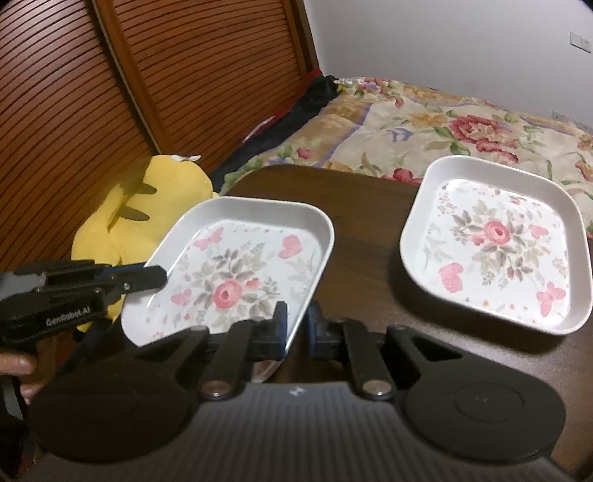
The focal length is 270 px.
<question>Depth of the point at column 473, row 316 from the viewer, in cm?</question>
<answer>Estimated at 13.4 centimeters.</answer>
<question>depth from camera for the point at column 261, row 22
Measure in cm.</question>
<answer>69.3 centimeters.</answer>
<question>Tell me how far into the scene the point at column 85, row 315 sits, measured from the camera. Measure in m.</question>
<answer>It's 0.133 meters away.</answer>
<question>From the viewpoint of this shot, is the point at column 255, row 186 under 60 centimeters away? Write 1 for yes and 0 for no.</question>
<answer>1</answer>
